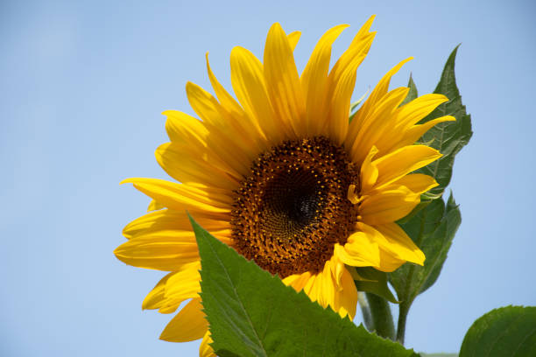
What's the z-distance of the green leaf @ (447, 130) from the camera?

61.1 cm.

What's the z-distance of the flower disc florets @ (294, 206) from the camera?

70.3 cm.

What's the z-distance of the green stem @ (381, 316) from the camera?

59.2 cm.

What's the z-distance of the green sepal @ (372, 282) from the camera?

56.0 cm.

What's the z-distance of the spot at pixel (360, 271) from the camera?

57.8 cm.

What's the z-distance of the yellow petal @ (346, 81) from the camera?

59.7 cm.

